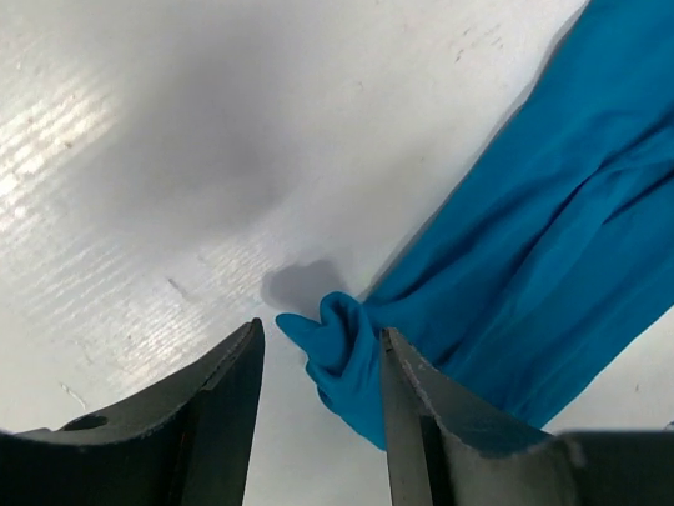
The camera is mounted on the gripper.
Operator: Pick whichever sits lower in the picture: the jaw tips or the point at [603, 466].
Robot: the point at [603, 466]
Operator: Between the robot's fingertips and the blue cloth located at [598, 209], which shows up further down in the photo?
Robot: the robot's fingertips
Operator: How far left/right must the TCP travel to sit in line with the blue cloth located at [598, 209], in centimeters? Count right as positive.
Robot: 14.6
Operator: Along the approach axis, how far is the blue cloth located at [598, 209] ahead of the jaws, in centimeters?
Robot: 11.9
